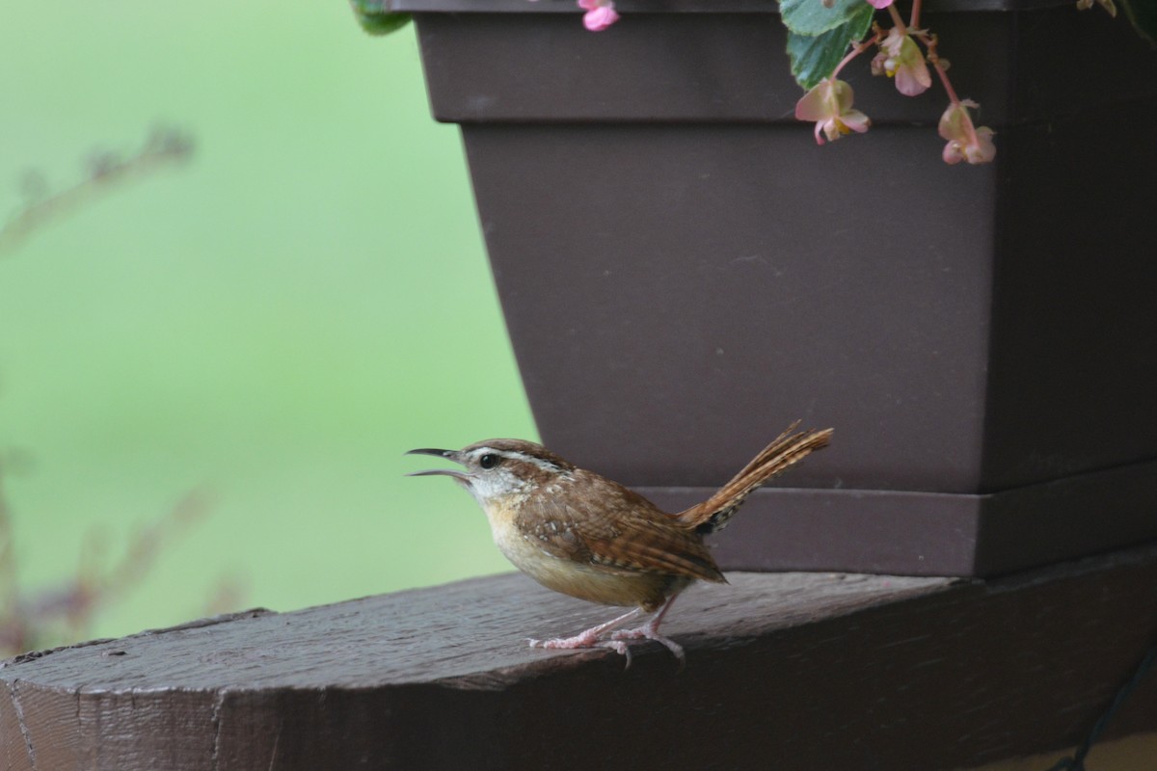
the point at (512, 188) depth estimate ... 71.2 centimetres
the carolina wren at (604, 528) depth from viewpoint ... 67.6 centimetres
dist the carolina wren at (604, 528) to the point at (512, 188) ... 11.2 centimetres
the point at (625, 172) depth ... 70.0 centimetres
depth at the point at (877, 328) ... 69.2 centimetres
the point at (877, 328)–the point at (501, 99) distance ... 13.2 centimetres
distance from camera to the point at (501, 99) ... 69.8 centimetres
